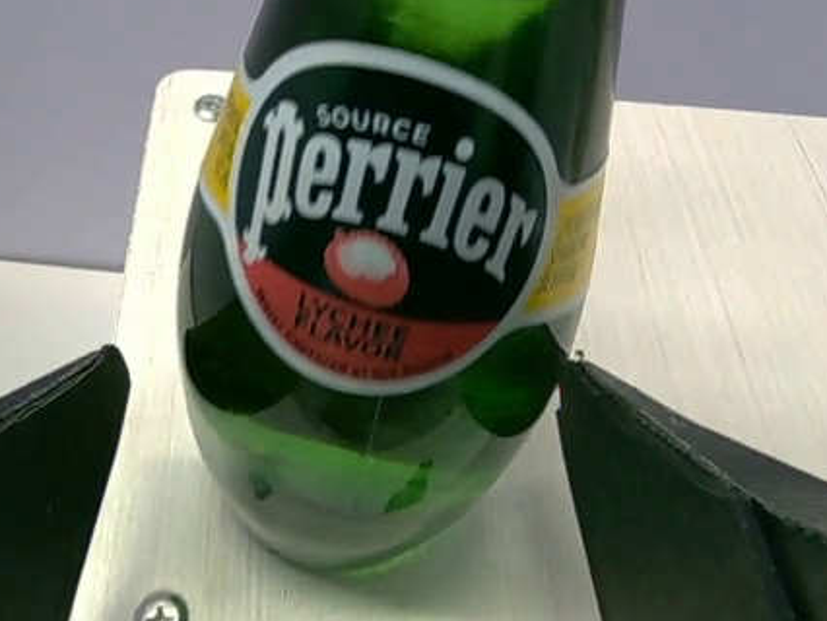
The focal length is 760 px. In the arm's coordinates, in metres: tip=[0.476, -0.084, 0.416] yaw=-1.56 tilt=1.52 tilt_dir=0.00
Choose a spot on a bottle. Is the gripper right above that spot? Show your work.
Bottle: at (393, 239)
Going straight down, the gripper lands at: (339, 374)
Gap right in the image ≈ -0.001 m
Gap up in the image ≈ -0.020 m, ignoring height (the point only appears above the landing spot because of the viewpoint)
Image right, in the arm's axes = (cos(yaw), sin(yaw)) = (cos(-1.56), sin(-1.56)) = (0.011, -1.000)
Image up, in the arm's axes = (-sin(yaw), cos(yaw)) = (1.000, 0.011)
Move = gap right × image right + gap up × image up = -0.001 × (0.011, -1.000) + (-0.020) × (1.000, 0.011) = (-0.020, 0.001) m
Goal = tip + move = (0.476, -0.084) + (-0.020, 0.001) = (0.456, -0.083) m
Length of the move = √((-0.020)² + 0.001²) = 0.02002 m
Lined up (within 0.02 m)? 0.02002 ≥ 0.02, so no
